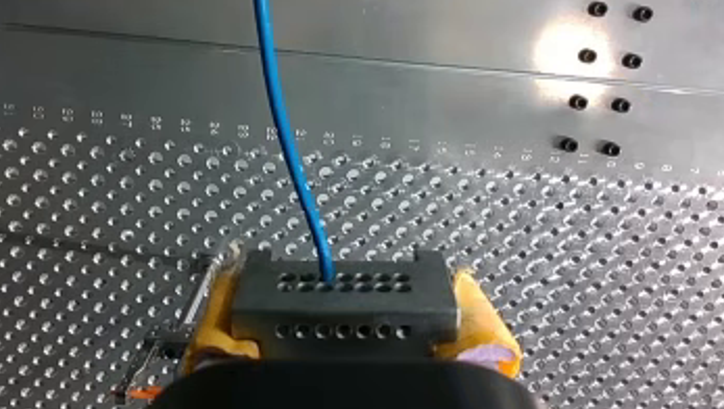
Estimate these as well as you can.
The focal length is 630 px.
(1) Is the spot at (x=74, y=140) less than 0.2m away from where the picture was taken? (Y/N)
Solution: N
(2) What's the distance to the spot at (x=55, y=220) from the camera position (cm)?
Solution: 44.5cm
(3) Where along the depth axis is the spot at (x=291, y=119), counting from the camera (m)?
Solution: 0.432m
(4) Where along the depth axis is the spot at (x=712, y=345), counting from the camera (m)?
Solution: 0.504m
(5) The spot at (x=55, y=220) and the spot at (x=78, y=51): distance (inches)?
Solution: 4.8in
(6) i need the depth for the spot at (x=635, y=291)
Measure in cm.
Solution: 48.6cm
